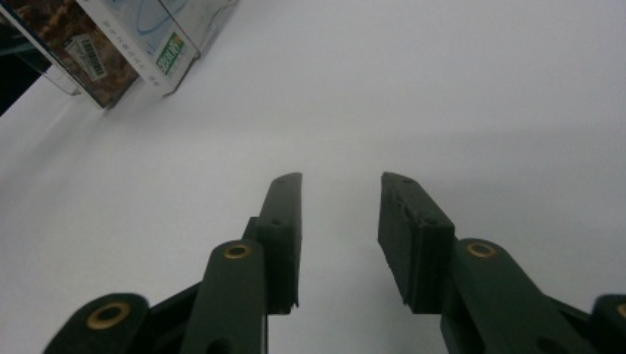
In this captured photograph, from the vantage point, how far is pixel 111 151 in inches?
10.97

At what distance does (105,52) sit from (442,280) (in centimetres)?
36.7

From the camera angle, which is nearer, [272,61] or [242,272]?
[242,272]

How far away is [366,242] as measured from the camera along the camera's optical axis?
0.14m

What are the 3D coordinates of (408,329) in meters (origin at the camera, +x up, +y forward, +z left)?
(-0.053, 0.111, -0.033)

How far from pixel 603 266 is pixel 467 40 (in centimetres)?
13.0

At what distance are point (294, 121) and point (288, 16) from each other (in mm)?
139

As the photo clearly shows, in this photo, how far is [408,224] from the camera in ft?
0.25

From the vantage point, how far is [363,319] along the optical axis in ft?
0.39

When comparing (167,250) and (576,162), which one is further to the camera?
(167,250)

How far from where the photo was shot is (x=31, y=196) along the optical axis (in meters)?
0.29

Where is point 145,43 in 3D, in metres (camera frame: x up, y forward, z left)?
(0.110, 0.262, 0.137)

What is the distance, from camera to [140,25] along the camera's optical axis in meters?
0.26

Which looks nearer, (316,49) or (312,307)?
(312,307)

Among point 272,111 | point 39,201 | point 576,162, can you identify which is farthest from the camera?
point 39,201

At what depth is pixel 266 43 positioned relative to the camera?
273mm

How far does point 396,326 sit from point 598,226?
75 millimetres

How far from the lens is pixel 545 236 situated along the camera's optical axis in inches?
4.30

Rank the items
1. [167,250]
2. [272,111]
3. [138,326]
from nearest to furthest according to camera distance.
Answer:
[138,326] < [167,250] < [272,111]

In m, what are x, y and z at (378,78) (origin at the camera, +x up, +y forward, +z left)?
(0.058, 0.189, -0.039)

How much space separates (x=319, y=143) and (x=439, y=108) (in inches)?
2.52

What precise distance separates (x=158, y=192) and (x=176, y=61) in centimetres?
14.1

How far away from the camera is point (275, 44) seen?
0.870 feet
